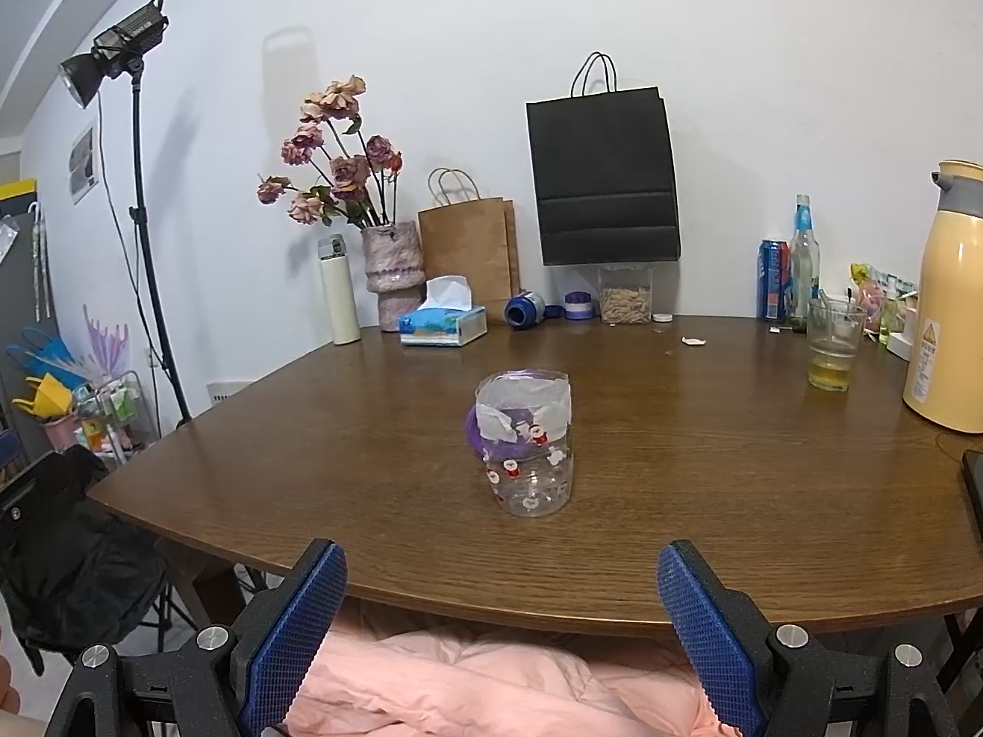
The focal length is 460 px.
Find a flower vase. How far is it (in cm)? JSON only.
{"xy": [395, 265], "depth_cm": 91.9}
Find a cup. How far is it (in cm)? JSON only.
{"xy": [834, 322], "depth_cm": 44.9}
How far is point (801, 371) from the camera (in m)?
0.550
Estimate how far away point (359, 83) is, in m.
0.615
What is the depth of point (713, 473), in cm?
35.5
